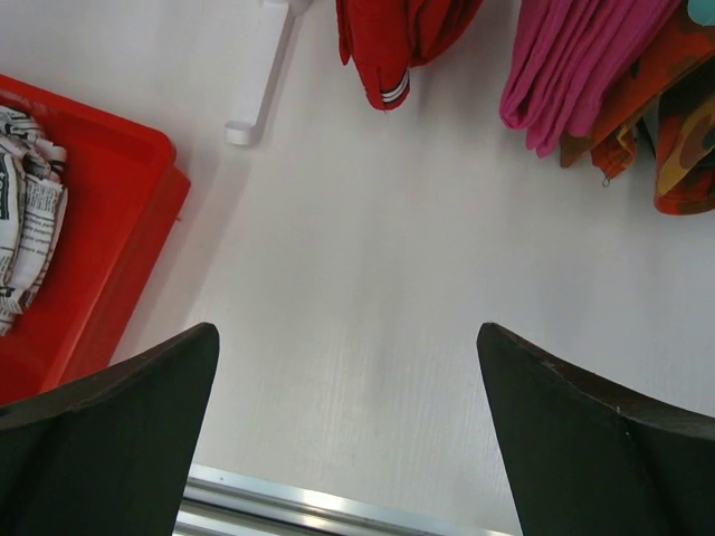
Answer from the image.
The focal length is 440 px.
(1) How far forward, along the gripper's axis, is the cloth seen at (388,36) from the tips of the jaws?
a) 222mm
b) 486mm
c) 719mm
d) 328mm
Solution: a) 222mm
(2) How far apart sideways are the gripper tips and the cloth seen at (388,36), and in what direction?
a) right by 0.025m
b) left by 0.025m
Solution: a) right by 0.025m
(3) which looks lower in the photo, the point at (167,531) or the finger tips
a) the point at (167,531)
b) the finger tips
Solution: a) the point at (167,531)
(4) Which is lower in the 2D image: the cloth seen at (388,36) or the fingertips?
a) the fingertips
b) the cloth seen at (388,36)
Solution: a) the fingertips
